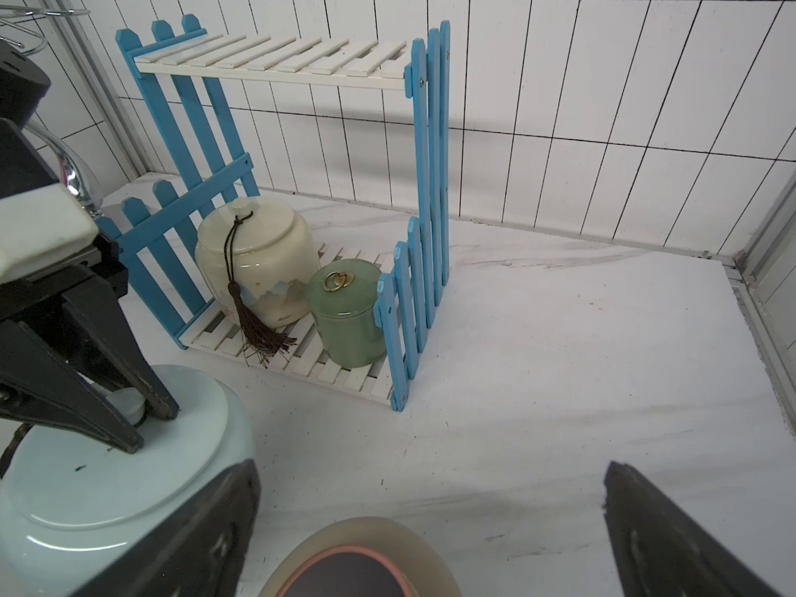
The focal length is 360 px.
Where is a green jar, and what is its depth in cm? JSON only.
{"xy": [346, 314], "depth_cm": 34.7}
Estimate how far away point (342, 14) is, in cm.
54.5
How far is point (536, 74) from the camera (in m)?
0.496
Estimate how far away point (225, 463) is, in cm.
21.6
